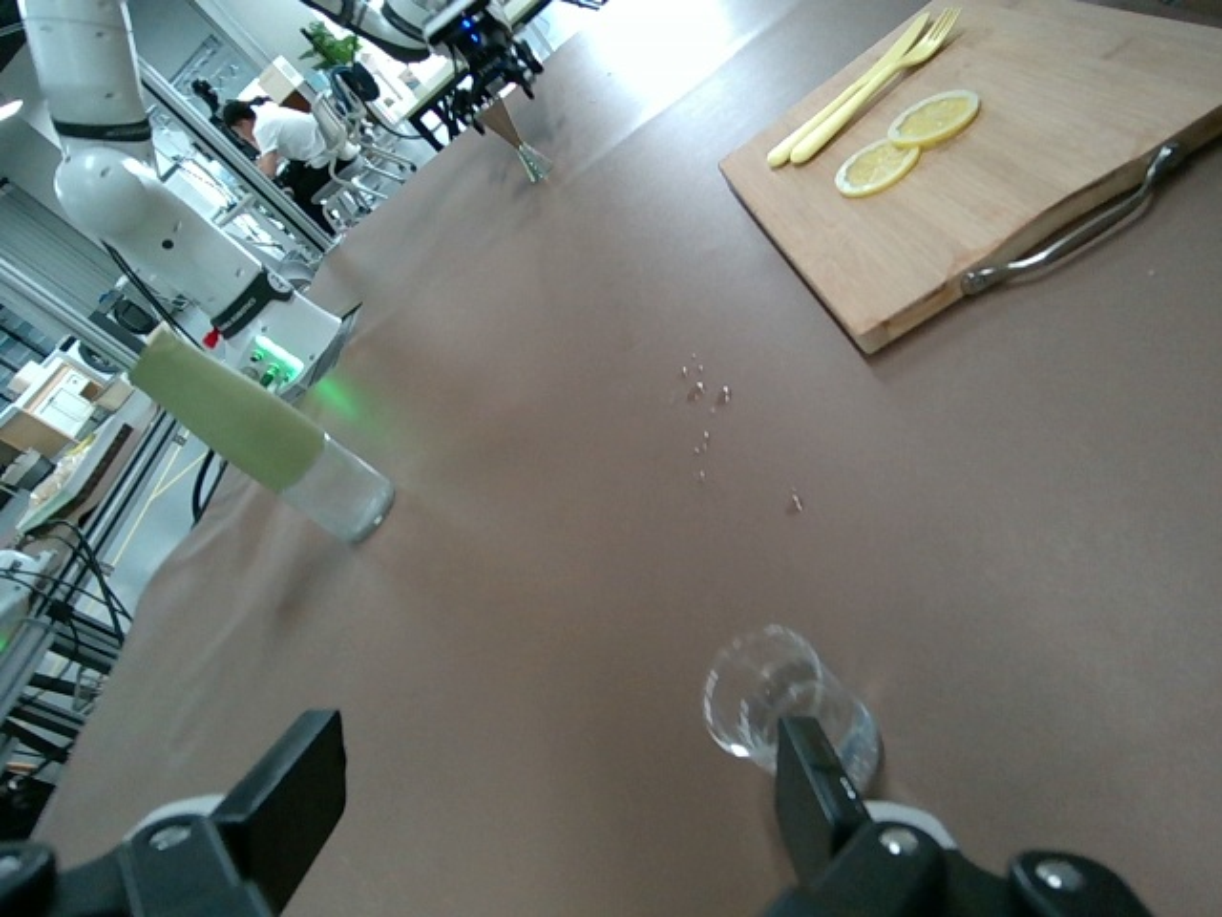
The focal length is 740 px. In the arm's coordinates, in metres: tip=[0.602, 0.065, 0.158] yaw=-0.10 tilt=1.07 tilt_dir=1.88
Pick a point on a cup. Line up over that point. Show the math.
Cup: at (770, 677)
Going straight down, the gripper lands at: (866, 912)
Offset right in the image ≈ -0.018 m
Offset up in the image ≈ 0.097 m
Image right, in the arm's axes = (cos(yaw), sin(yaw)) = (cos(-0.10), sin(-0.10)) = (0.995, -0.100)
Image up, in the arm's axes = (-sin(yaw), cos(yaw)) = (0.100, 0.995)
Move = offset right × image right + offset up × image up = -0.018 × (0.995, -0.100) + 0.097 × (0.100, 0.995) = (-0.008, 0.098) m
Target = tip + move = (0.602, 0.065) + (-0.008, 0.098) = (0.594, 0.163) m
Length of the move = √((-0.008)² + 0.098²) = 0.098 m
Lined up to begin with (within 0.02 m)? 0.098 ≥ 0.02, so no
